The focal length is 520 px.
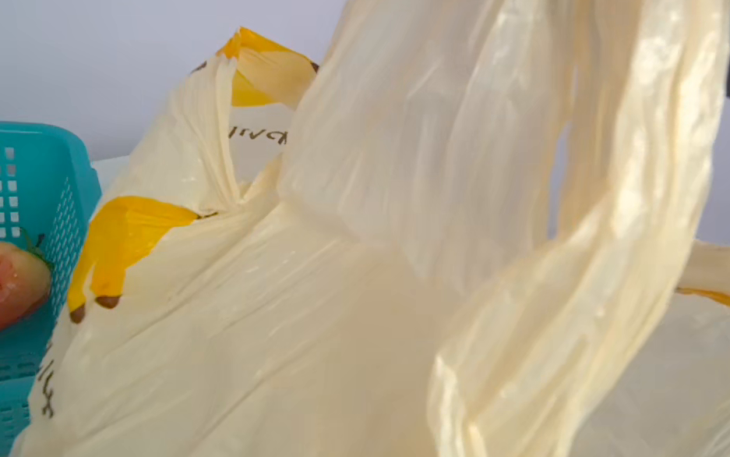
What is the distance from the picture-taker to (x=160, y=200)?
0.161m

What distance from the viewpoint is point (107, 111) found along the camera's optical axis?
0.609 metres

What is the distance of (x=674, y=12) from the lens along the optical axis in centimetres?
7.6

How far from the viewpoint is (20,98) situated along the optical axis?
20.89 inches

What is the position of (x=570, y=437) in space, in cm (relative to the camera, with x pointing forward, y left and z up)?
(8.7, -3.4, -3.3)

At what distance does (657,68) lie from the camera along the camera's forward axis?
0.249ft

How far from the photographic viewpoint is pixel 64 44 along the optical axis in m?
0.537

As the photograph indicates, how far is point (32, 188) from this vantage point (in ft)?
1.470

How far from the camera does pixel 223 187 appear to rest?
0.534ft

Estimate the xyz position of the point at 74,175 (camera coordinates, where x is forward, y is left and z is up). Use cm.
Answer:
(41.3, 23.1, 3.8)

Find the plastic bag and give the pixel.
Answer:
(347, 318)
